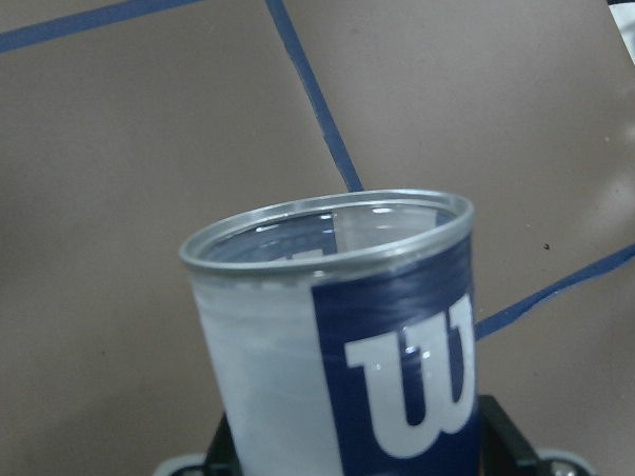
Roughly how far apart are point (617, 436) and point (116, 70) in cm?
37.9

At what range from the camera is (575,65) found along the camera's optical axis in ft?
1.11

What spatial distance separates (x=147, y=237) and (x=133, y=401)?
84 millimetres

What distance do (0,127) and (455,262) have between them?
0.24 metres

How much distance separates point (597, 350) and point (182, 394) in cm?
26.2

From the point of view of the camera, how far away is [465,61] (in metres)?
0.32

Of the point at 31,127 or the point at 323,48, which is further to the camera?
the point at 323,48

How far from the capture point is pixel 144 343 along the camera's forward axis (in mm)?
253

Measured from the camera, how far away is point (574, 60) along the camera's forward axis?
33.7 centimetres

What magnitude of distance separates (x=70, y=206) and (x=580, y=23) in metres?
0.35

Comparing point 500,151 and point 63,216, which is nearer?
point 63,216

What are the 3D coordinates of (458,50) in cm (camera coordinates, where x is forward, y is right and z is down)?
(31.7, 9.2, -12.3)

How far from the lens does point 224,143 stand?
27.4 cm

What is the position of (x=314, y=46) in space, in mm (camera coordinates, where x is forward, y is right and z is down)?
(294, -2, -115)

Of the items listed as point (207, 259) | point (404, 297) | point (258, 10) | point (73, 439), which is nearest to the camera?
point (404, 297)

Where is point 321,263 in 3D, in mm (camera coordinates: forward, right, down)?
(104, 1, 6)

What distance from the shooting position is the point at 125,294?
254 mm

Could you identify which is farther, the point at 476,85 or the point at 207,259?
the point at 476,85

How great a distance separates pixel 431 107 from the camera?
1.008 ft

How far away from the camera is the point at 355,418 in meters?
0.11

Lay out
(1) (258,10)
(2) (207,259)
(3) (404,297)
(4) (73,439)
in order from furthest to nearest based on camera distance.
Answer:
(1) (258,10)
(4) (73,439)
(2) (207,259)
(3) (404,297)

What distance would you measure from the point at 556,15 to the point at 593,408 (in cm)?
26.8

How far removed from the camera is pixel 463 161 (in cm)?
30.8
